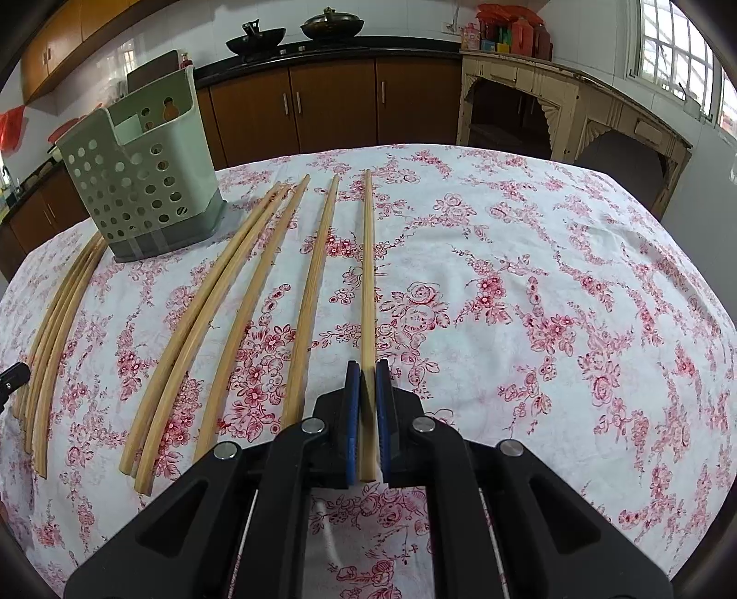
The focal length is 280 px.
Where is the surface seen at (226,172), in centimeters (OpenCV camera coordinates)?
(-17.7, -15.9, 29.8)

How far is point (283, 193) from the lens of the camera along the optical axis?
9.65 inches

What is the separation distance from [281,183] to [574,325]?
0.925 feet

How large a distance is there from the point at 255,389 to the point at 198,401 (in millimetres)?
34

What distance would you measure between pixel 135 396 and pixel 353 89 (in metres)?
1.354

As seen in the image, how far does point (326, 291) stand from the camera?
0.167m

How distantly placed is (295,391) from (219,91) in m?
1.407

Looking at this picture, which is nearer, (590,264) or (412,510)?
(412,510)

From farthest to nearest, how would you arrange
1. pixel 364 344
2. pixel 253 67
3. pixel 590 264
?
pixel 253 67 → pixel 590 264 → pixel 364 344

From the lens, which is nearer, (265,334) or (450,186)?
(265,334)

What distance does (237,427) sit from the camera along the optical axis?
0.373 ft

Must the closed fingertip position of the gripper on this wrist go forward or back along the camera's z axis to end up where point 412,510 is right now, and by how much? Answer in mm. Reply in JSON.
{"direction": "back", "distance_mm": 39}

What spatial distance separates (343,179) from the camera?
26.3cm

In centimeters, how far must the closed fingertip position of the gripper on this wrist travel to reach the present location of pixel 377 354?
1.4

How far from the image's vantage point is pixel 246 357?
0.454 feet

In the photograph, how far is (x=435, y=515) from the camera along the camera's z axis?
4.8cm

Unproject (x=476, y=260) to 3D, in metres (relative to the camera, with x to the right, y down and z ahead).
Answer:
(0.075, -0.027, 0.184)

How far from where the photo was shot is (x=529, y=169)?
303 millimetres

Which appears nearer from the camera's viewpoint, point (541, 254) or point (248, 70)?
point (541, 254)

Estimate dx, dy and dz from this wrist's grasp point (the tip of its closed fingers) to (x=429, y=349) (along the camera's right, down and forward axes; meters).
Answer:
(0.030, -0.011, 0.011)

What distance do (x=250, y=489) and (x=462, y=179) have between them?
0.989ft

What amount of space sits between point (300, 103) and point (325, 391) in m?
1.336

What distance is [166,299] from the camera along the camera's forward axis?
0.166m

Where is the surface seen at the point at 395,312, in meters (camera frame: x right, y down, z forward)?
(0.015, 0.007, 0.156)

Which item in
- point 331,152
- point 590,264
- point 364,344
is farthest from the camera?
point 331,152

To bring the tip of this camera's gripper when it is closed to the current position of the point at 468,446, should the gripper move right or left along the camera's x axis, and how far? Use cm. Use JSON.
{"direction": "right", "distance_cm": 2.8}

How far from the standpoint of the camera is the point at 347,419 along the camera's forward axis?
8.4 centimetres
